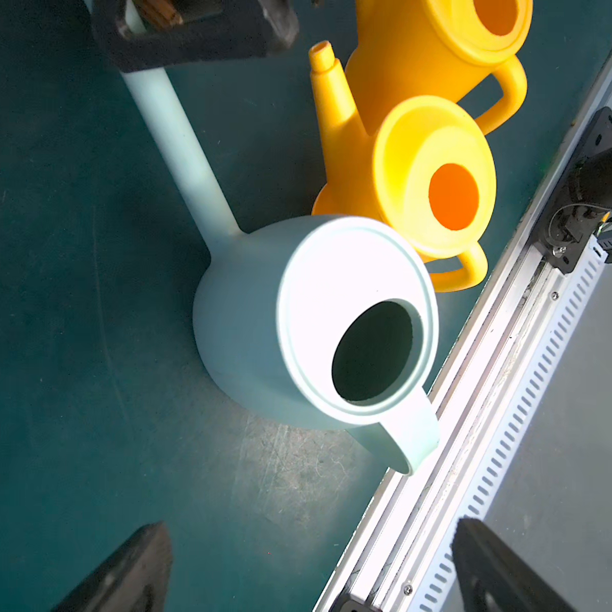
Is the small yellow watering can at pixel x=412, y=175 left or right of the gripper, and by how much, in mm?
59 millimeters right

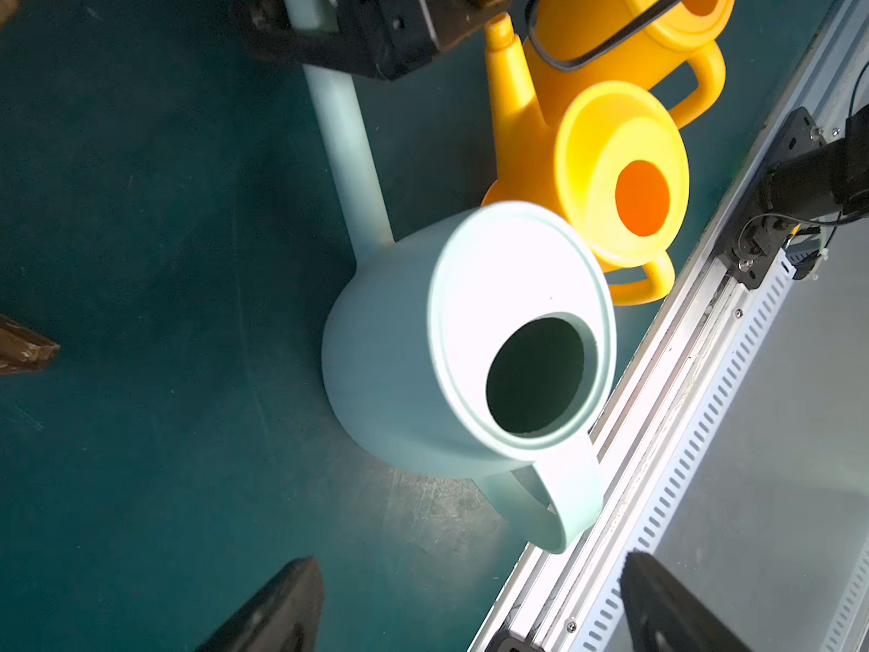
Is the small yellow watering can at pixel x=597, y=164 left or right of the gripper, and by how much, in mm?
64 millimeters right

